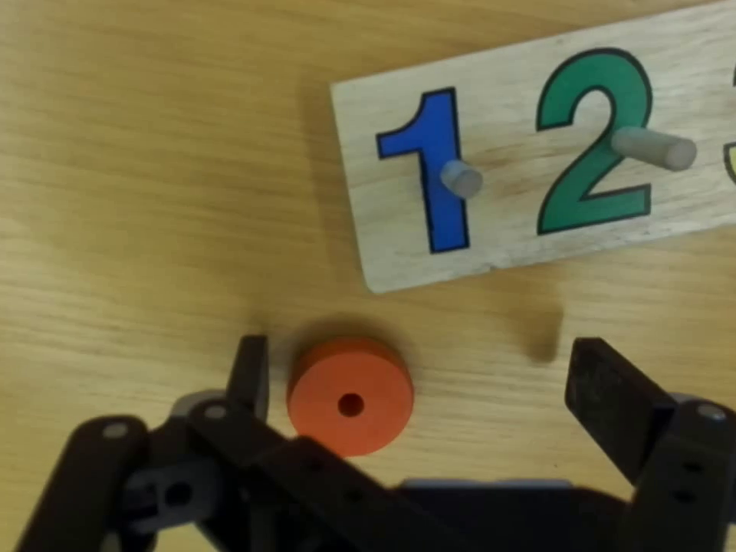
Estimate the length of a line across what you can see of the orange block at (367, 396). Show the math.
Physical size ≈ 3.6 cm
Edges: (287, 396), (414, 396)
Size in pixels = 414 − 287 = 127 px
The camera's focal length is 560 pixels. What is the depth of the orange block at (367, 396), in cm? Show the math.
Distance = focal length × physical size / size in pixels = 560 × 3.6 / 127 = 15.9 cm
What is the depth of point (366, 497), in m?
0.084
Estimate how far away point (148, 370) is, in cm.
16.5
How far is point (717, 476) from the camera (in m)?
0.089
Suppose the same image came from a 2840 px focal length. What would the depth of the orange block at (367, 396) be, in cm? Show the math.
Distance = focal length × physical size / size in pixels = 2840 × 3.6 / 127 = 80.5 cm
